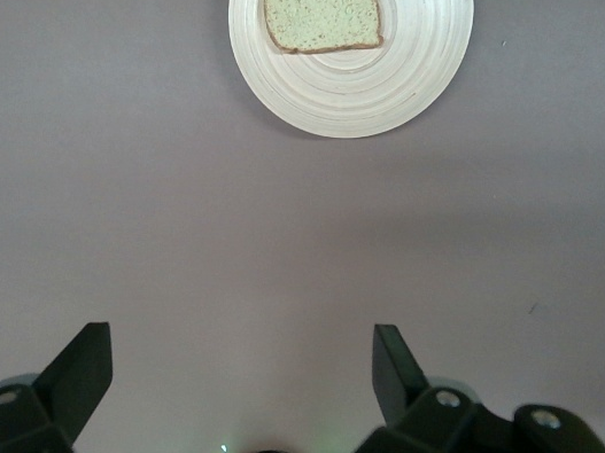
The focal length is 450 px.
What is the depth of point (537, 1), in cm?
57.2
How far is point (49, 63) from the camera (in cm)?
61.9
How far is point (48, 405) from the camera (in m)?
0.112
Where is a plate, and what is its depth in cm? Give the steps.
Pixel: (354, 92)
Edges: (230, 20), (472, 20)
Size in pixels = 472 - 230 = 242 px
Physical size ≈ 30.4 cm
Distance from the camera = focal length · physical size / size in pixels = 450 · 30.4 / 242 = 56.5 cm
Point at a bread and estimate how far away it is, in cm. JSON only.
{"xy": [320, 5], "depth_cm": 55.8}
